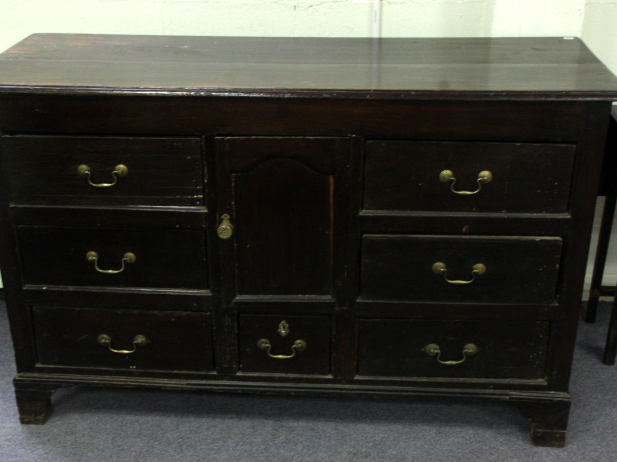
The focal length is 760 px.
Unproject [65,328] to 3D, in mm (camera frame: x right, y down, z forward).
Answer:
(-624, 251, 1932)

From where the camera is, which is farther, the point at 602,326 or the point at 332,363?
the point at 602,326

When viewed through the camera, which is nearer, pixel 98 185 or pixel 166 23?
pixel 98 185

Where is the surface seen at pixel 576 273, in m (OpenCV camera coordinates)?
(0.63, 0.10, 1.79)

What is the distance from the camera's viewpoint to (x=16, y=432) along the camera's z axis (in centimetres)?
201

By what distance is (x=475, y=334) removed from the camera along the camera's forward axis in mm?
1887

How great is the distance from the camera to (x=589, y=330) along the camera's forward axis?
247 centimetres

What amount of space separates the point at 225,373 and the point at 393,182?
2.20 feet

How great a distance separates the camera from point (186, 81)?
65.8 inches

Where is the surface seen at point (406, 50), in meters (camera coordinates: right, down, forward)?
(0.26, -0.48, 2.01)

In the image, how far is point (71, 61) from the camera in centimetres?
186

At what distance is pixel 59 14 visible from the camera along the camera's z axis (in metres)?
2.30

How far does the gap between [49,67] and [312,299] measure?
2.77ft

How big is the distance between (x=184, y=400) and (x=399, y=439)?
2.00 ft

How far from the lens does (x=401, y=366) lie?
6.33 feet

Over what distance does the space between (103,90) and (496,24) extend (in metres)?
1.16

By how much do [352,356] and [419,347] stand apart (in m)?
0.17

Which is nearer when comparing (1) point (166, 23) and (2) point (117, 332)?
(2) point (117, 332)

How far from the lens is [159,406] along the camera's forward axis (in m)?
2.11

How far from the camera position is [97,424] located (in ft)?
6.70

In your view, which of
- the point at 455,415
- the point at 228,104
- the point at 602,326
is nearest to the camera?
the point at 228,104

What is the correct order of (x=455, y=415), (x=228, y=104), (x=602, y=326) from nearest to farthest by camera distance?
(x=228, y=104), (x=455, y=415), (x=602, y=326)
